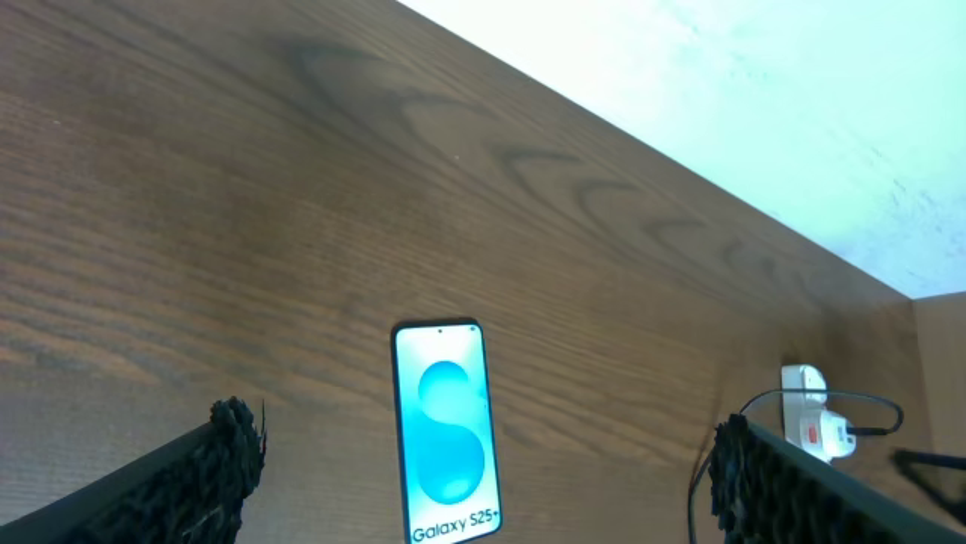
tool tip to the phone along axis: 21.0 cm
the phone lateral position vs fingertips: Left by 3.1 cm
